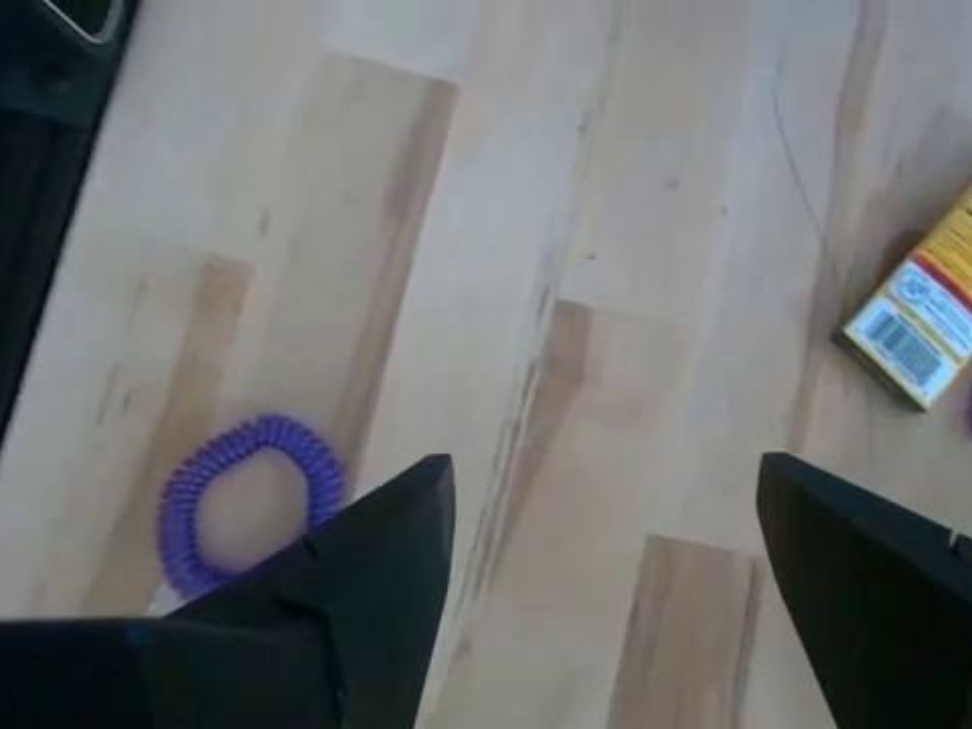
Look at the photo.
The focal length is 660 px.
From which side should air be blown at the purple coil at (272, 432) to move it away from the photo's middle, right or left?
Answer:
right
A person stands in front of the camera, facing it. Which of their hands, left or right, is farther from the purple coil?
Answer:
left
